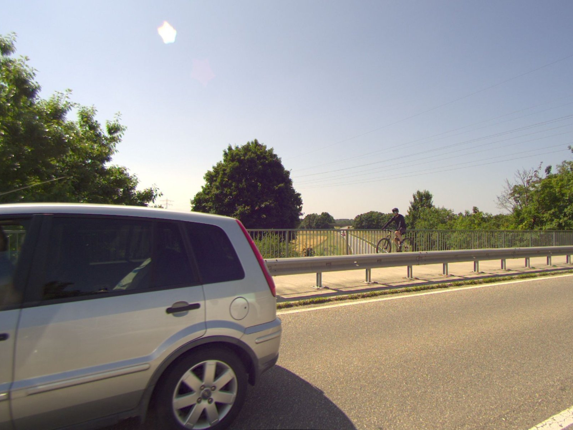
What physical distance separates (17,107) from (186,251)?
410 inches

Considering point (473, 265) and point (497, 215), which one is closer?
point (473, 265)

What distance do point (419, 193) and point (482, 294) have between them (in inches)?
2465

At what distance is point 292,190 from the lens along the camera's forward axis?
146ft

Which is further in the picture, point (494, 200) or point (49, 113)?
point (494, 200)

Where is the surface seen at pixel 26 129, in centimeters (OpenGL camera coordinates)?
(-694, 219, -954)

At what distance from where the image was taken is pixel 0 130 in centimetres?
898

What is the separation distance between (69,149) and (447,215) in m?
53.4

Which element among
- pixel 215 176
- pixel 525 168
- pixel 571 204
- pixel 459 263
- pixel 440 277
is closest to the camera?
pixel 440 277

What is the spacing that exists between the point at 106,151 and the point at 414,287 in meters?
11.0

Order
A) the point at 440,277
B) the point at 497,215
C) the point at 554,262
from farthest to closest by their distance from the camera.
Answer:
the point at 497,215, the point at 554,262, the point at 440,277

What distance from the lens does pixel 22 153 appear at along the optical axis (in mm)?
9936

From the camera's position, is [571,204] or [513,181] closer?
[571,204]

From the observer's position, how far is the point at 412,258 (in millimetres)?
8119

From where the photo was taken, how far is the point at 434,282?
770 centimetres

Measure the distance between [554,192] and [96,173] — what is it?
28422mm

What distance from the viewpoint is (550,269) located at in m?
10.2

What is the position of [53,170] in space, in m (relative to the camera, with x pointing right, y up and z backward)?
(-7.30, 1.36, -11.19)

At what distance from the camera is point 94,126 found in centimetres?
1440

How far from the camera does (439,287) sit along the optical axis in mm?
7349

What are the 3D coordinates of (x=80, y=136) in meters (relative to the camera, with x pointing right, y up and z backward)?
(-7.01, 2.56, -12.15)

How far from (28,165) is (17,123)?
1348mm

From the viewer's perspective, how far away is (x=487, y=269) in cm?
979
